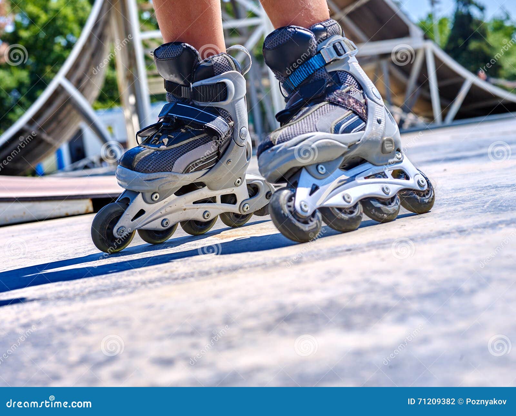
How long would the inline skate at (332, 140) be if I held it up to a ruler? 0.29 m.
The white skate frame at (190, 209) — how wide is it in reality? 0.04 m.
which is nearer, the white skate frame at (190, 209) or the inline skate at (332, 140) The inline skate.
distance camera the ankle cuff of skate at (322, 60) 1.22 m.
